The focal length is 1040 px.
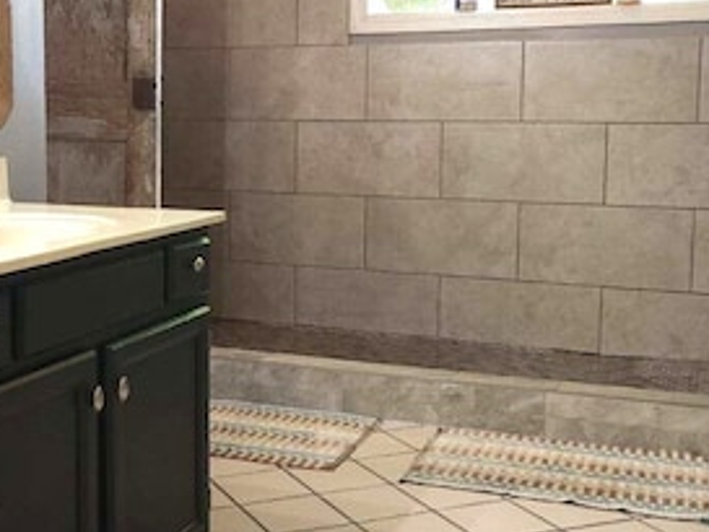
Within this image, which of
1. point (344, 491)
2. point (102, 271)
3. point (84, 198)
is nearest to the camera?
point (102, 271)

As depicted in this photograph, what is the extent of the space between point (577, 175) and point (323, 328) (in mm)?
1149

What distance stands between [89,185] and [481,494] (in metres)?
1.63

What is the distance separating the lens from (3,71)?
7.71ft

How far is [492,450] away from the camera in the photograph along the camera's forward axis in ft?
10.8

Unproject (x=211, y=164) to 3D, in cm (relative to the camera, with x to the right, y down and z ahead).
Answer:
(-60, -42, 429)

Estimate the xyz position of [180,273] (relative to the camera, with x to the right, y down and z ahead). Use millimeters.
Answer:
(-364, 16, 2146)

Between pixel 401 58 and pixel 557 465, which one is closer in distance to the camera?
pixel 557 465

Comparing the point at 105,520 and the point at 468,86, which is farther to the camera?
the point at 468,86

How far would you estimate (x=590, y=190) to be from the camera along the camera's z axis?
3.91 m

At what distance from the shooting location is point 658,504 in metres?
2.93

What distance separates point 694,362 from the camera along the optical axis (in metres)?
3.87

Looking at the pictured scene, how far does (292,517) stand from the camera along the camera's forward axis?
2.74m

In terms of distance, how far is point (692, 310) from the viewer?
12.7 ft

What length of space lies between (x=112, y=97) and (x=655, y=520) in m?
2.07

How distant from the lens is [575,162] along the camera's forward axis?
3911 mm

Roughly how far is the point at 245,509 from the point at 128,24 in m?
1.62

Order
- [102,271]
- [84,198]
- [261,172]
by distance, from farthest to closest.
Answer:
[261,172] > [84,198] > [102,271]

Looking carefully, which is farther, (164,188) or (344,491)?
(164,188)

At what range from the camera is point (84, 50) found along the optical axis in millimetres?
3425

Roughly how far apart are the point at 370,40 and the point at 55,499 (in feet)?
8.84

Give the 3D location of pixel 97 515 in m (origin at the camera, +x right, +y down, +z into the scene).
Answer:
(-0.47, 0.45, 1.88)

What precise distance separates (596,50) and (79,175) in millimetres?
1880
